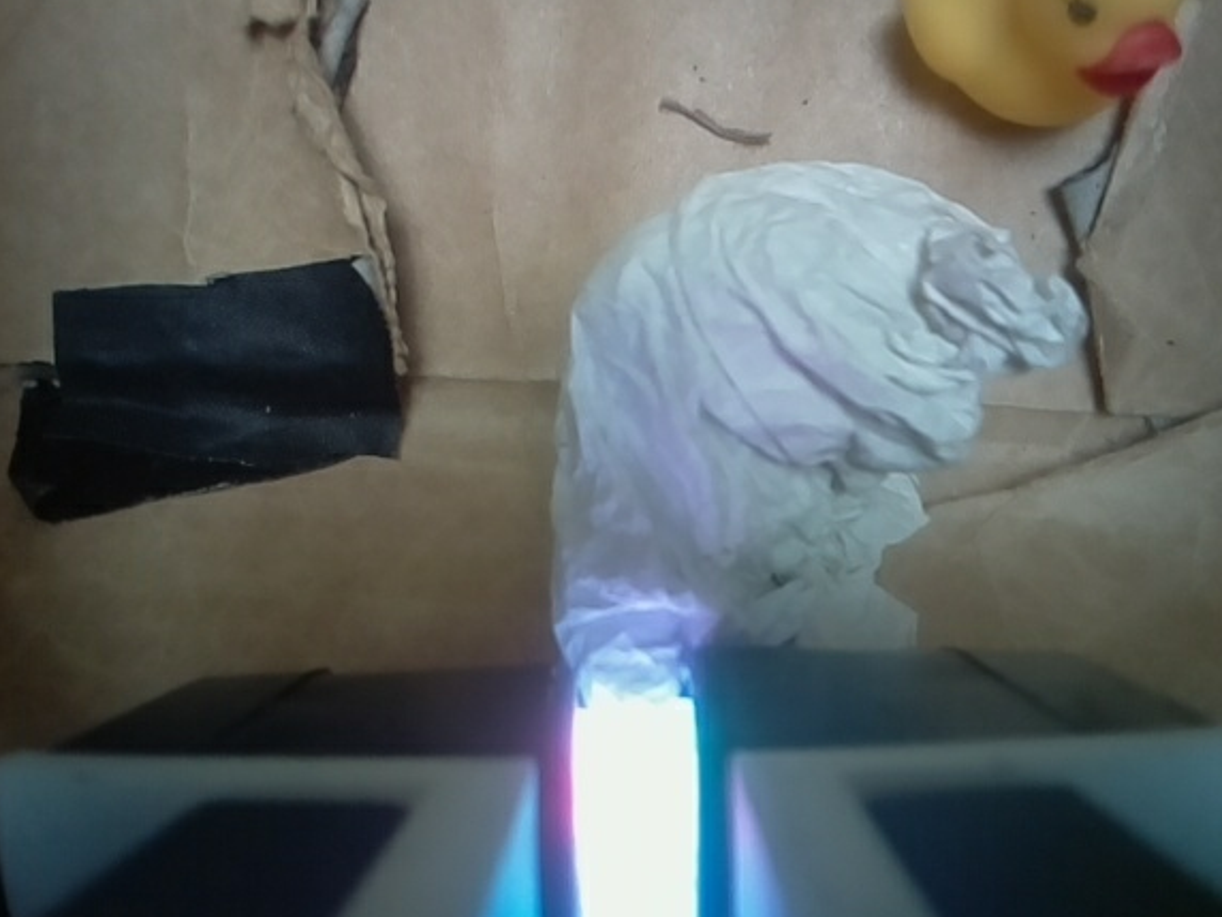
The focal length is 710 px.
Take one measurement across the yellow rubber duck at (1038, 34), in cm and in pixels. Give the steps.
Actual span ~ 2.9 cm
Opposite edges: (909, 34), (1176, 34)
Apparent span = 1176 - 909 = 267 px
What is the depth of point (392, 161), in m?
0.09
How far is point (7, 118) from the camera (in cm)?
8.4
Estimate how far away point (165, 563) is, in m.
0.10
